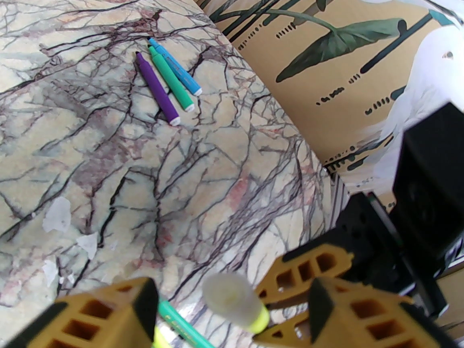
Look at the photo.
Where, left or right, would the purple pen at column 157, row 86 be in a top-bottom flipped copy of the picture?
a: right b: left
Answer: b
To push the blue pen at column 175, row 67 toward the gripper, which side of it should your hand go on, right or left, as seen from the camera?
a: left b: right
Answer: a
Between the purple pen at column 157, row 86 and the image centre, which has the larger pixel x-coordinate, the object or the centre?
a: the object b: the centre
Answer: b
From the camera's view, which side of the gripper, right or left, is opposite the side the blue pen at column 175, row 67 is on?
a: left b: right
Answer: b
